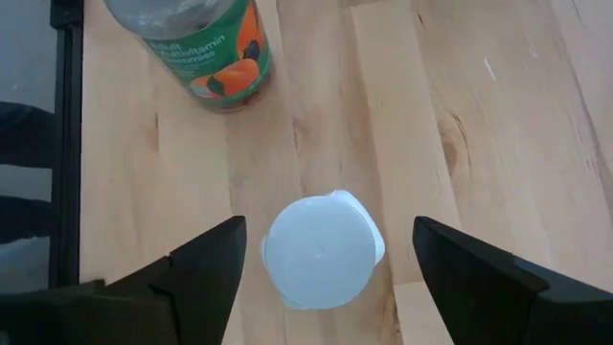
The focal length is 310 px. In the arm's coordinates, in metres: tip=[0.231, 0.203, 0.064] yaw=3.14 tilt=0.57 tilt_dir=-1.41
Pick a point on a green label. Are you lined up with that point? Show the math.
Green label: pixel (215, 58)
Where the gripper would land: (334, 226)
Offset right in the image: about -0.058 m
Offset up in the image: about 0.083 m
Image right, in the arm's axes = (cos(yaw), sin(yaw)) = (cos(3.14), sin(3.14)) = (-1.000, 0.002)
Image up, in the arm's axes = (-sin(yaw), cos(yaw)) = (-0.002, -1.000)
Move = offset right * image right + offset up * image up = -0.058 * (-1.000, 0.002) + 0.083 * (-0.002, -1.000) = (0.058, -0.083) m
Goal = tip + move = (0.231, 0.203) + (0.058, -0.083) = (0.289, 0.120) m
Distance to move = sqrt(0.058^2 + (-0.083)^2) = 0.101 m
Lined up (within 0.02 m)? 0.101 >= 0.02, so no
